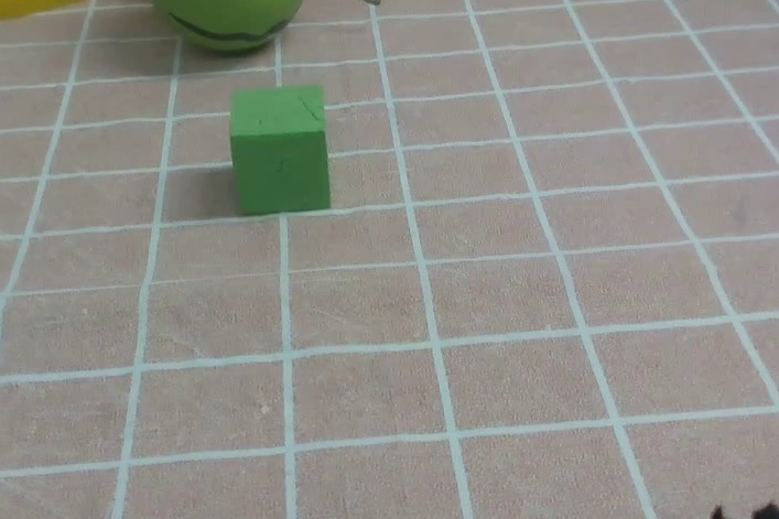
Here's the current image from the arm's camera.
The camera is 218 mm above the table.
